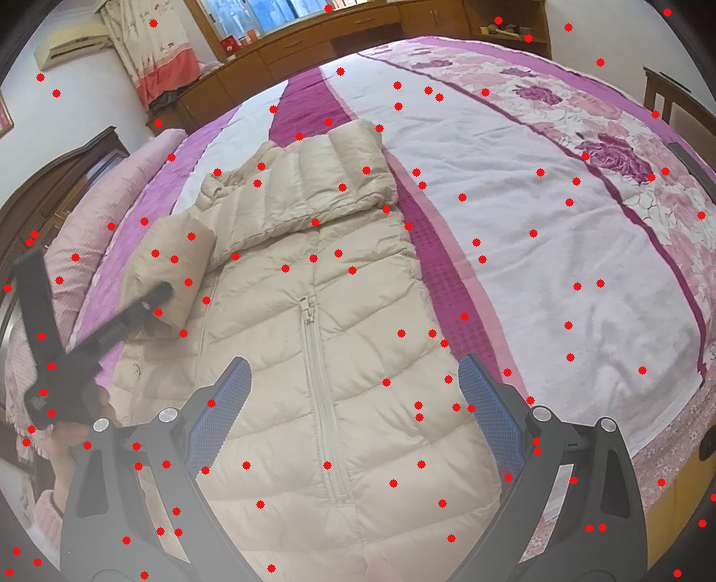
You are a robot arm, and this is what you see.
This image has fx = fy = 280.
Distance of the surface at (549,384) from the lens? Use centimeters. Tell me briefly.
Approximately 12.9 centimeters.
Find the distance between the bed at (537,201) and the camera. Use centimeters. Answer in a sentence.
I'd estimate 21.1 centimeters.
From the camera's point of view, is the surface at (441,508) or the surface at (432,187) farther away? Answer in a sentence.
The surface at (432,187) is farther.
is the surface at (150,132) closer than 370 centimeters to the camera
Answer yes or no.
Yes
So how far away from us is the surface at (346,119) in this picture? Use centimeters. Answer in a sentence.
The surface at (346,119) sits about 44.8 centimeters away.
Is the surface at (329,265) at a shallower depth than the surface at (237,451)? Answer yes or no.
No
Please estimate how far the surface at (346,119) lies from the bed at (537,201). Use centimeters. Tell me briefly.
Around 38.4 centimeters.
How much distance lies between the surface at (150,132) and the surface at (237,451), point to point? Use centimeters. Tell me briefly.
Roughly 264.1 centimeters in a straight line.
